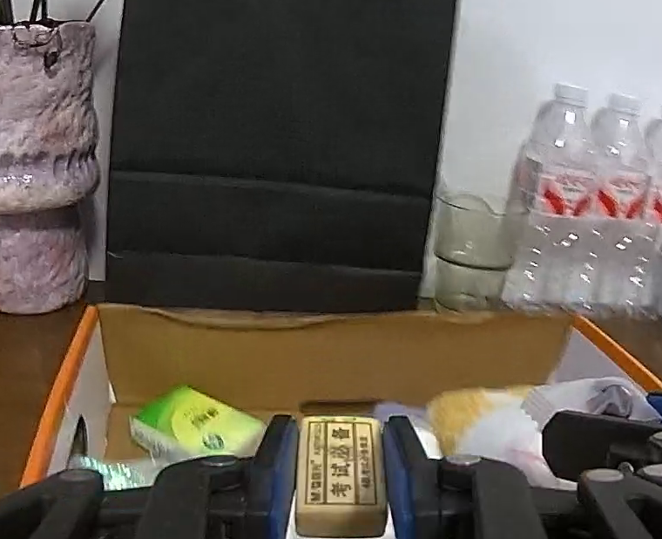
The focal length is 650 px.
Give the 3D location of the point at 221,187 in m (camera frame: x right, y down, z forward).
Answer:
(-0.084, -0.062, 0.493)

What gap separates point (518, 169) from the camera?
0.621 m

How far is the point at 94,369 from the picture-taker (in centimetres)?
35.7

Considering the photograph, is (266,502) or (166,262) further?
(166,262)

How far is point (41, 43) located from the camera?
0.432m

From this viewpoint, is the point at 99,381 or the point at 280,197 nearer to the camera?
the point at 99,381

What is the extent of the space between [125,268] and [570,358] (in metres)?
0.345

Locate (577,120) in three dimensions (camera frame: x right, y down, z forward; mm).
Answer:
(234, -142, 580)

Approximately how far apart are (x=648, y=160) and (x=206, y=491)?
2.053 feet

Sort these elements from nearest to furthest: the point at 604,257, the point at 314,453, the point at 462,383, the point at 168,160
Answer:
the point at 314,453 → the point at 462,383 → the point at 168,160 → the point at 604,257

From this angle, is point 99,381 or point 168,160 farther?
point 168,160

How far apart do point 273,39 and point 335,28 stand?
47mm

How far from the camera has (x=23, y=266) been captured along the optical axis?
50.3cm

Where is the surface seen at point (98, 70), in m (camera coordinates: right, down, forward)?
(-0.209, -0.179, 0.542)

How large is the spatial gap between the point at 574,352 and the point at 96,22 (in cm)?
48.6

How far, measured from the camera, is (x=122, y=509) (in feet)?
0.299

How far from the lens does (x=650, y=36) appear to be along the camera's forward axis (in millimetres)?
589

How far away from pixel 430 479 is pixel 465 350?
34.0cm

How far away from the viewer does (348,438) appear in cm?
13.4

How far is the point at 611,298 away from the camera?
654mm

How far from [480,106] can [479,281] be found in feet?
0.553

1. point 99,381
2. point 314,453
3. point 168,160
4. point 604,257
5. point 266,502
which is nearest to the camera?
point 266,502

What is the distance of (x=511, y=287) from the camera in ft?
2.064
